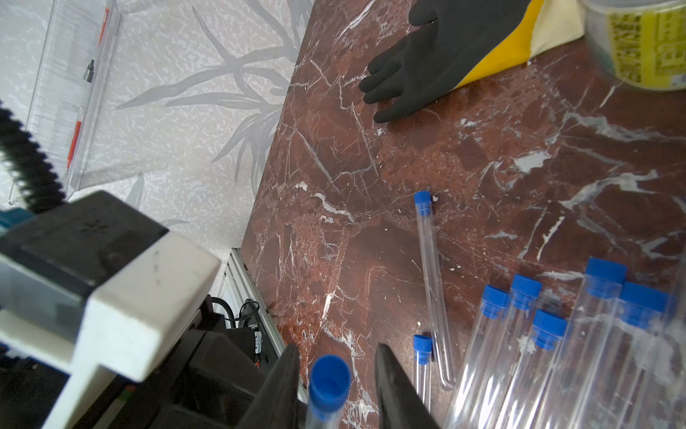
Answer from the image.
* **the point at (x=560, y=260) observed depth:** 16.1 centimetres
* **depth of the point at (x=380, y=205):** 29.3 centimetres
* **true distance the point at (x=560, y=260) to the point at (x=540, y=268):** 1.2 centimetres
* **measured depth of the point at (x=540, y=268):** 16.8 centimetres
